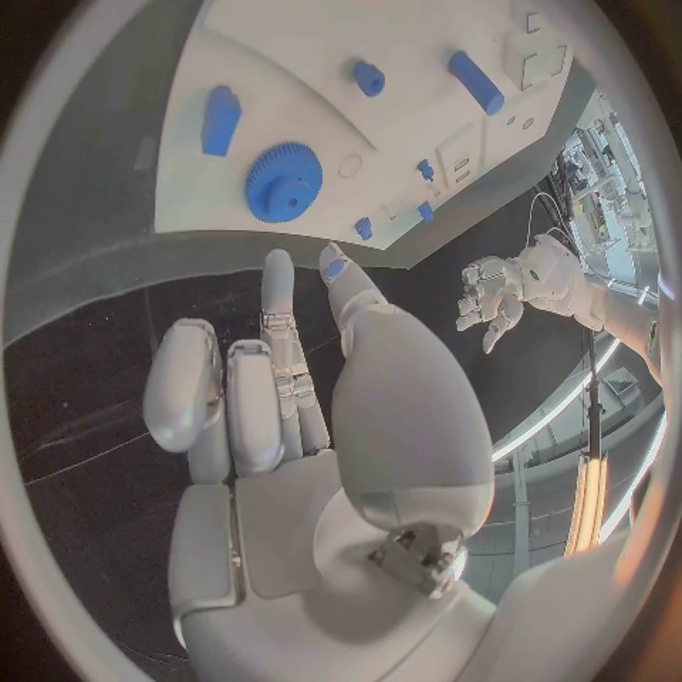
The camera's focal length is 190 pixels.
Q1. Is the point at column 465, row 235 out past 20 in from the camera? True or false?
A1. true

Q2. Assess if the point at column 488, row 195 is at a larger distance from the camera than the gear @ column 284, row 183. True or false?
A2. true

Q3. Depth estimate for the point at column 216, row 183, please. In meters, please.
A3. About 0.10 m.

